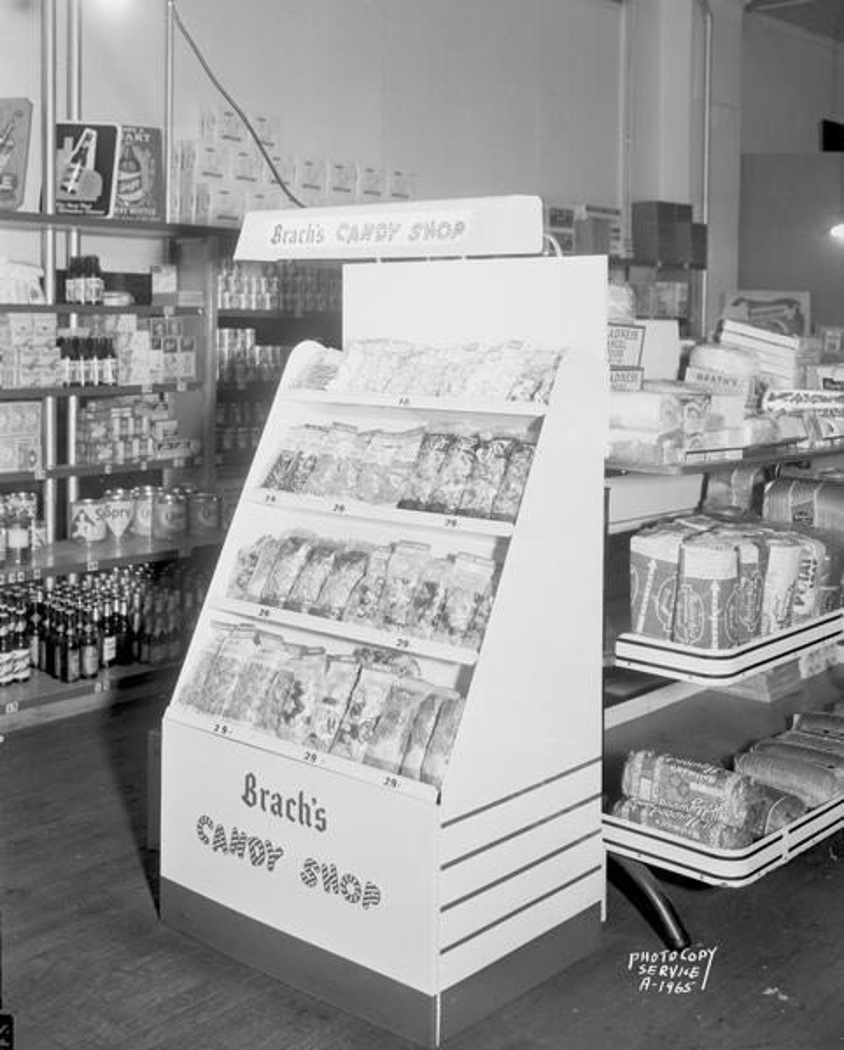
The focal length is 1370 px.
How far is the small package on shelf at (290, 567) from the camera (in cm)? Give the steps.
Endpoints: (301, 536), (268, 605)
Physical size ≈ 20.3 cm
Apparent size = √((301 - 268)² + (605 - 536)²) = 76 px
Distance from the camera = focal length · physical size / apparent size = 1370 · 20.3 / 76 = 365.9 cm
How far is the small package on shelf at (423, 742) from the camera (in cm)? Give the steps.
Endpoints: (433, 692), (409, 778)
Physical size ≈ 21.2 cm
Apparent size = √((433 - 409)² + (778 - 692)²) = 89 px
Distance from the camera = focal length · physical size / apparent size = 1370 · 21.2 / 89 = 326.3 cm
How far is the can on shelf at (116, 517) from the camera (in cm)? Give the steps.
Endpoints: (118, 489), (119, 540)
Physical size ≈ 23.4 cm
Apparent size = √((119 - 118)² + (540 - 489)²) = 51 px
Distance from the camera = focal length · physical size / apparent size = 1370 · 23.4 / 51 = 628.6 cm
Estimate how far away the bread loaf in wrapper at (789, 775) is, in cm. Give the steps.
Endpoints: (740, 755), (843, 797)
Physical size ≈ 32.9 cm
Apparent size = √((843 - 740)² + (797 - 755)²) = 111 px
Distance from the camera = focal length · physical size / apparent size = 1370 · 32.9 / 111 = 406.1 cm
